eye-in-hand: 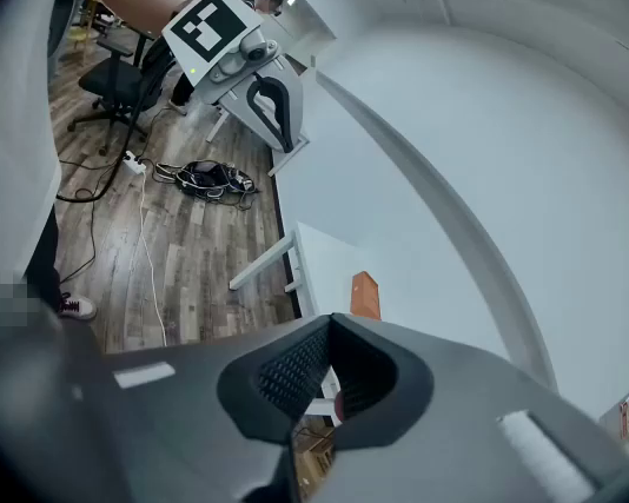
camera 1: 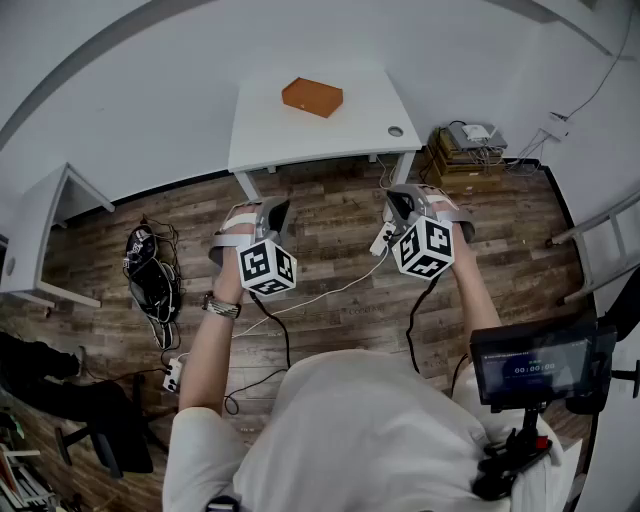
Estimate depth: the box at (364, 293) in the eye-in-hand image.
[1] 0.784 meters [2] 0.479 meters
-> 1
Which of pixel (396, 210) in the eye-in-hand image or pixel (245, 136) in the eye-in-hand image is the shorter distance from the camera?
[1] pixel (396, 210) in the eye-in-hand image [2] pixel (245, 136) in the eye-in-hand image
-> 1
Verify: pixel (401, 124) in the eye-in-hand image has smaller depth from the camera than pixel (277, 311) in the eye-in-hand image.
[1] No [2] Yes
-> 2
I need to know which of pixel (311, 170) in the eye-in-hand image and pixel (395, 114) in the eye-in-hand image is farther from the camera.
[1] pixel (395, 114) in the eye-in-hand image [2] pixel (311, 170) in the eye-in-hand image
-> 2
